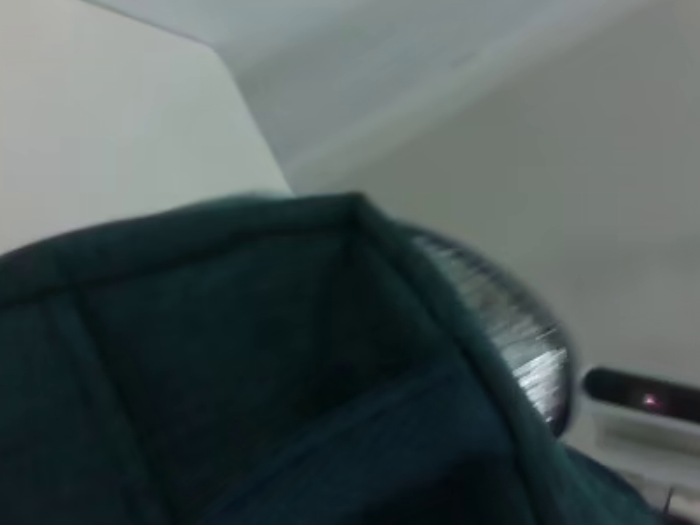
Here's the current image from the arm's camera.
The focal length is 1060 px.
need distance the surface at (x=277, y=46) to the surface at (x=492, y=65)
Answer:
0.53 meters.
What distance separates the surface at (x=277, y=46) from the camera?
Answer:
0.97 meters.
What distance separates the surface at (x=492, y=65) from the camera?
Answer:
1.43 meters.
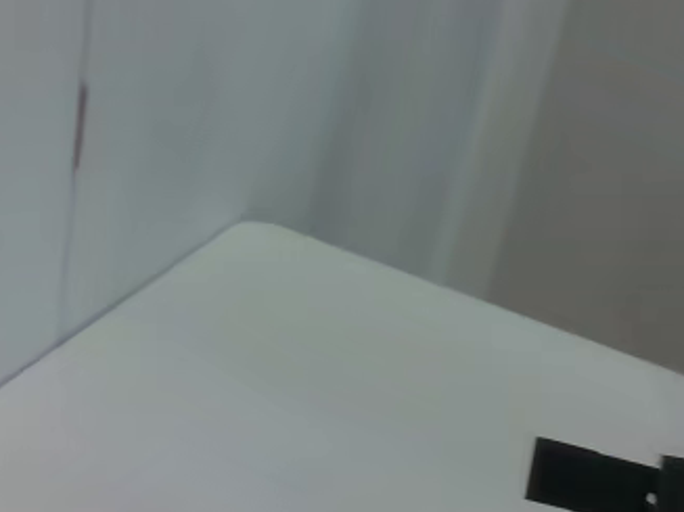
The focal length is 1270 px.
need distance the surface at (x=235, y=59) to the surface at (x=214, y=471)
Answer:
0.24 meters.
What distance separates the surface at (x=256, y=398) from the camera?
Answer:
0.67 meters.
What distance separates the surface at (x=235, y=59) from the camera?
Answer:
0.72 meters.
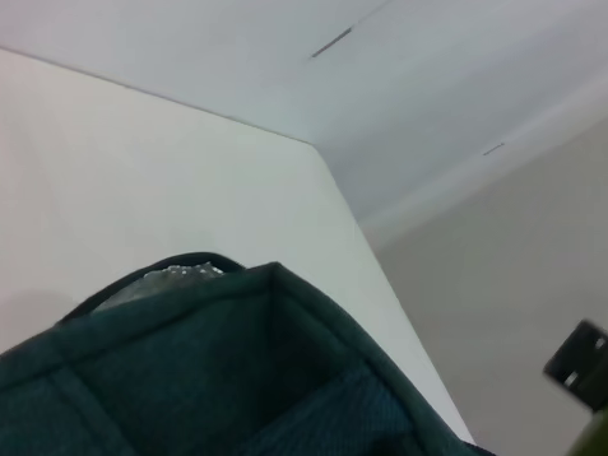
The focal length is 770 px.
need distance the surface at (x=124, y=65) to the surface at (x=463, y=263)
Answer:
1.15 meters.
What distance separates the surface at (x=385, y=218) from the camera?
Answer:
1.46 meters.
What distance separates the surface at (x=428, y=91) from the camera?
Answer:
0.93 meters.
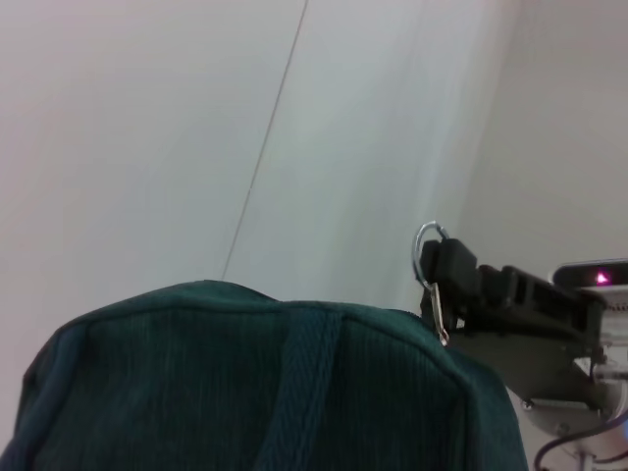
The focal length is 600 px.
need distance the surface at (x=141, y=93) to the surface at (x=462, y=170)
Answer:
1.10 meters.
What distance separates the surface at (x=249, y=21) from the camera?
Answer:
0.61 meters.
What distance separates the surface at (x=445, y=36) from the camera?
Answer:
1.11 meters.
